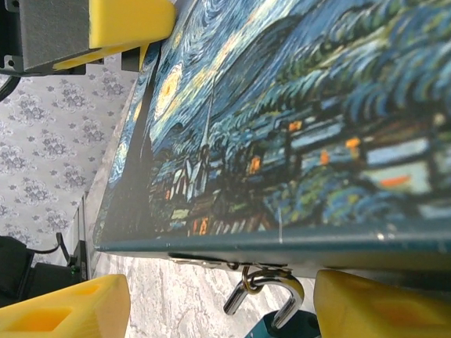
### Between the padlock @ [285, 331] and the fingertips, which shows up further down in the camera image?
The padlock @ [285, 331]

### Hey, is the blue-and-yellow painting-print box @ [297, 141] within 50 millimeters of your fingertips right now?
No

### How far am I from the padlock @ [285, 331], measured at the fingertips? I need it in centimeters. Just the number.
3.2

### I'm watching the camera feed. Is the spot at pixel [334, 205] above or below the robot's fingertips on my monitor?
Above

